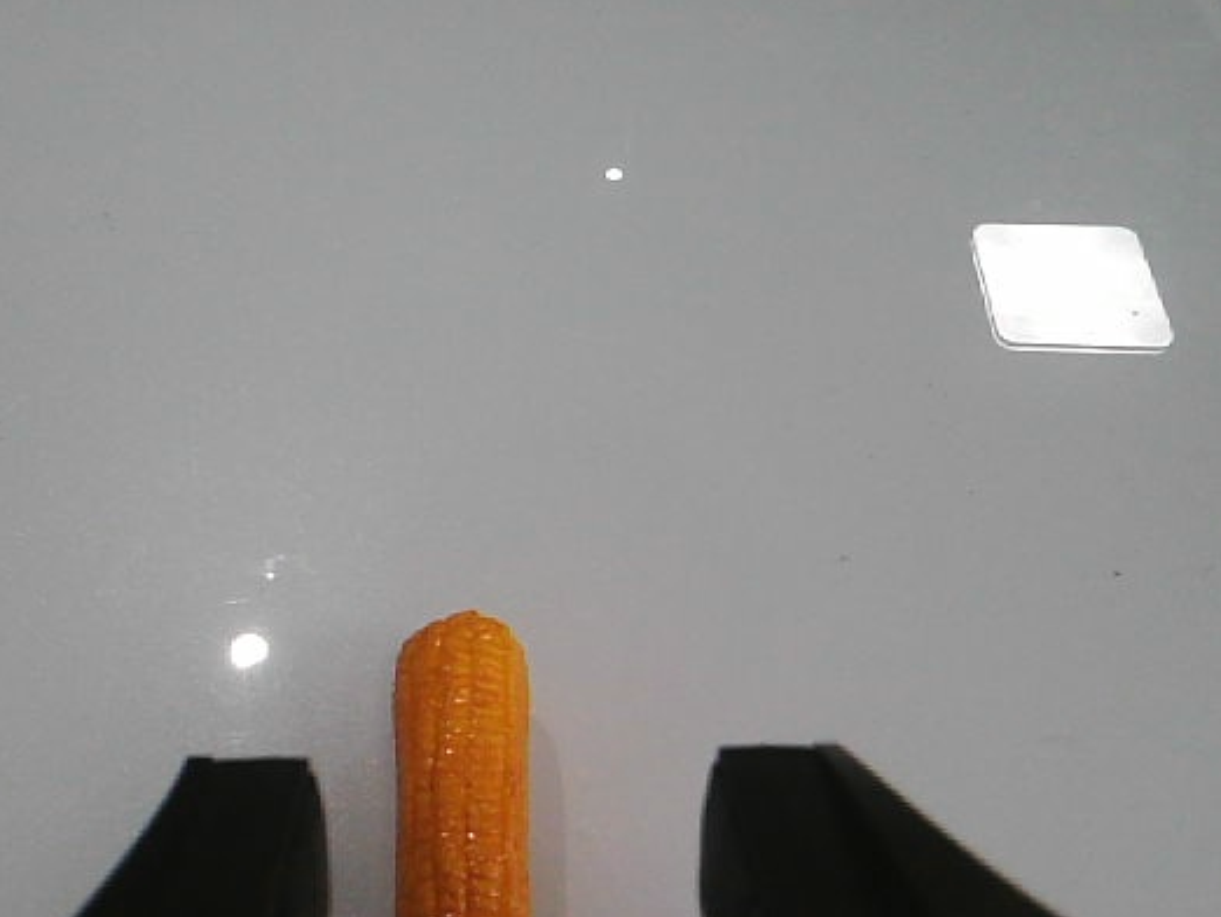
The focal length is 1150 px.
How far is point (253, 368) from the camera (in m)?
0.494
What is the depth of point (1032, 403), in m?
0.474
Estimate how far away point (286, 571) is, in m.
0.433
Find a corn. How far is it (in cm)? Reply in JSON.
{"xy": [459, 674], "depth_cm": 35.5}
